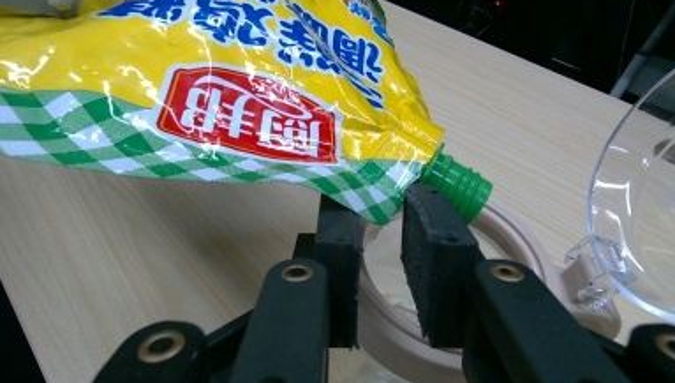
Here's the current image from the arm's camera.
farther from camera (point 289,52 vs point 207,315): point 207,315
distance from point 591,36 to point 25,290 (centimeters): 207.5
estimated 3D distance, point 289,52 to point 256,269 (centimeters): 15.5
